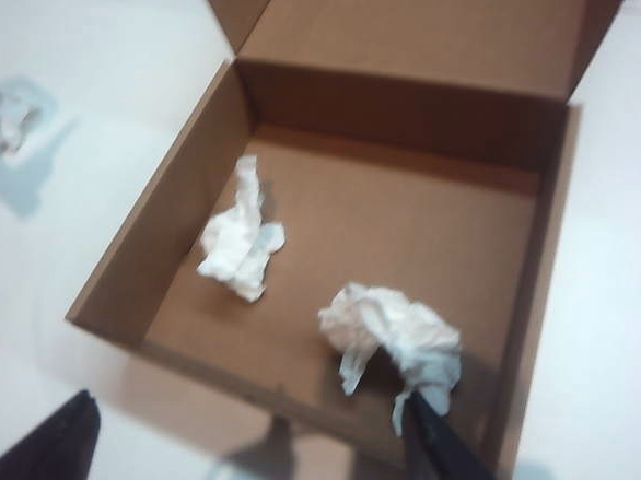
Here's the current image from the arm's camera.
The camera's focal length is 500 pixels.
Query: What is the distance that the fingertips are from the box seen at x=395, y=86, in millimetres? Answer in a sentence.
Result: The distance separating the box seen at x=395, y=86 from the fingertips is 224 mm.
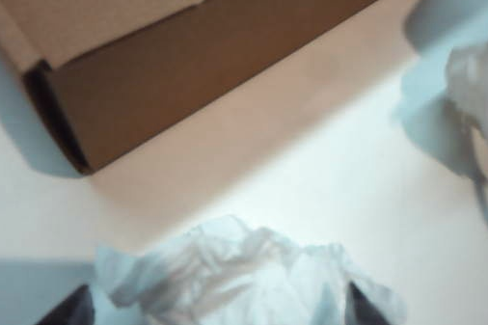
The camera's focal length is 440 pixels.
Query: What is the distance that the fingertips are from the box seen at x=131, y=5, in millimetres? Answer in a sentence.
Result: The distance separating the box seen at x=131, y=5 from the fingertips is 115 mm.
